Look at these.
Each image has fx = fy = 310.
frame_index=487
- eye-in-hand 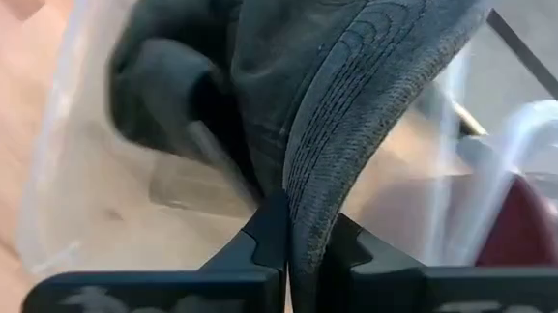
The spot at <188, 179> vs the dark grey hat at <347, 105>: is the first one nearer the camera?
No
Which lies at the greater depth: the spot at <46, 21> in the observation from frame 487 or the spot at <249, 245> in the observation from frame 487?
The spot at <46, 21> in the observation from frame 487
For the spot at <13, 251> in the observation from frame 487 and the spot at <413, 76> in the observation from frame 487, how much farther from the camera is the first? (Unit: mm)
177 millimeters
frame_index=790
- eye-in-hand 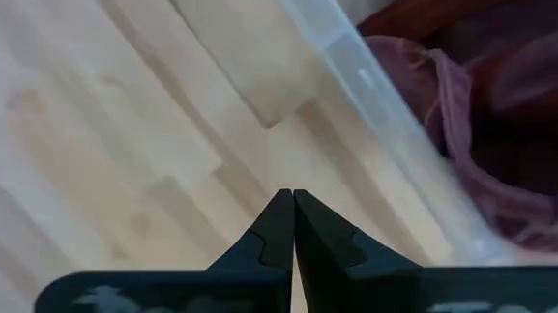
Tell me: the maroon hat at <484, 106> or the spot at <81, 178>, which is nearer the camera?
The maroon hat at <484, 106>
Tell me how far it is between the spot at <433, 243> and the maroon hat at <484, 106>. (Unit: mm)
115 millimeters
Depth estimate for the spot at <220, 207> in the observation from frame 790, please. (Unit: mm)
261 millimeters
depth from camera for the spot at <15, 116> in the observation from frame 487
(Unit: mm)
255 millimeters
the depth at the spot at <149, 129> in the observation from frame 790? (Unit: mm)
249 millimeters
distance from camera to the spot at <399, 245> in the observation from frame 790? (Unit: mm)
261 millimeters
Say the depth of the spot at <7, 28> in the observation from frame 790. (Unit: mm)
236 millimeters
